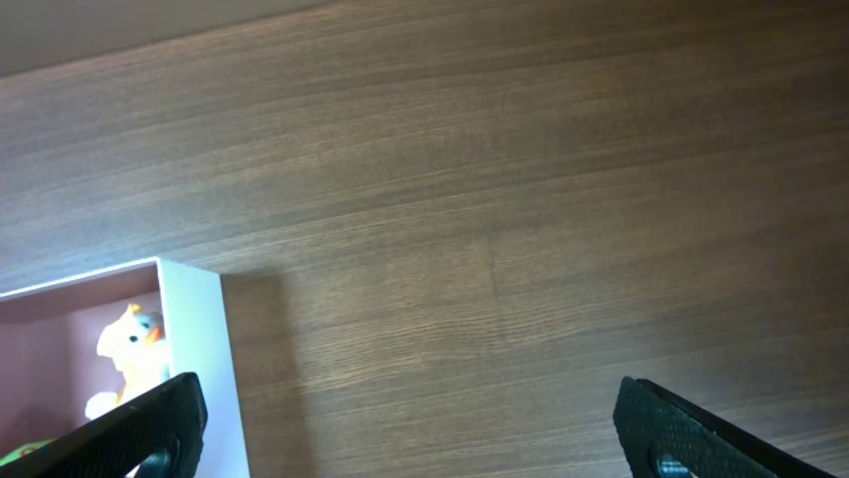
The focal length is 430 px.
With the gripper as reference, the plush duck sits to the left.
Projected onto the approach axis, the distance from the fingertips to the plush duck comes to 200 millimeters.
